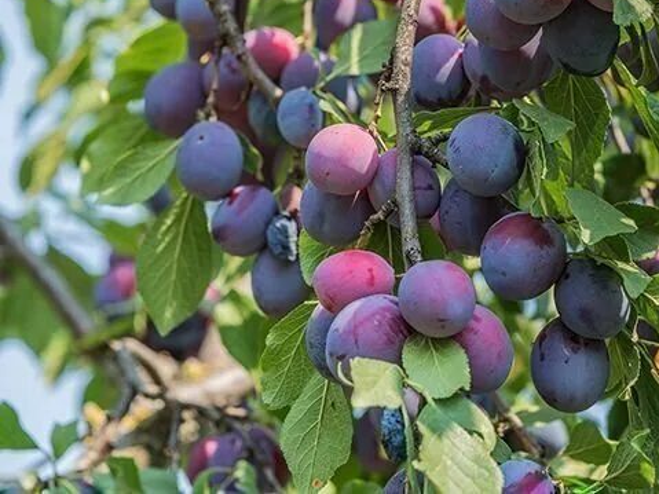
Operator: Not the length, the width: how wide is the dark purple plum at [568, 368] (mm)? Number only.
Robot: 34
